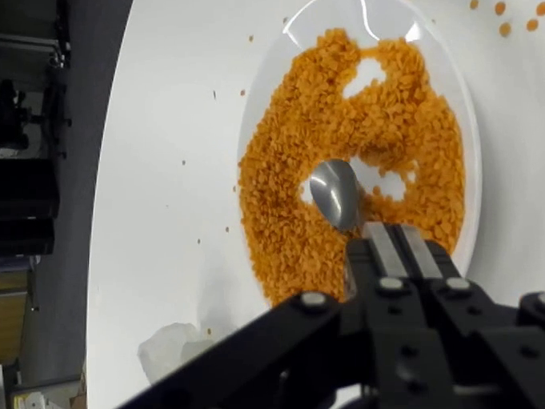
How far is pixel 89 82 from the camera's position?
3756 mm

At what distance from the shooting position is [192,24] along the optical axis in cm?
46.1

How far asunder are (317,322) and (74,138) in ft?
14.329

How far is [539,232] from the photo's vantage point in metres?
0.198

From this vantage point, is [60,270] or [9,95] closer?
[9,95]

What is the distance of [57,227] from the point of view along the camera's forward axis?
486.6cm

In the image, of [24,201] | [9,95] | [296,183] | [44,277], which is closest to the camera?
[296,183]

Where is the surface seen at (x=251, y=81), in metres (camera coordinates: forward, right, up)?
(0.377, -0.014, 0.085)

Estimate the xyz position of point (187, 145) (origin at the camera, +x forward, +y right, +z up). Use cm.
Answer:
(47.3, -7.3, 5.1)

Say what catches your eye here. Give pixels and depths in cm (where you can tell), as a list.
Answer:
- white plate [473,162]: 20.3 cm
- metal spoon [336,193]
- grains [292,226]: 31.6 cm

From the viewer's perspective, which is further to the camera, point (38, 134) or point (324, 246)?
point (38, 134)

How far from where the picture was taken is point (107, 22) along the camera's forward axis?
11.078 ft

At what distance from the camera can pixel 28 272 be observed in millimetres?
6116

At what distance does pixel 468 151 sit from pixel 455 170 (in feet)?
0.037

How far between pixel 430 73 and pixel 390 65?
2.8 cm

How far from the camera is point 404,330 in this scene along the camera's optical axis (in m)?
0.100

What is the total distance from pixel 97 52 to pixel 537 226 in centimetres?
373.4

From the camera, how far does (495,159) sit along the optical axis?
0.212 meters
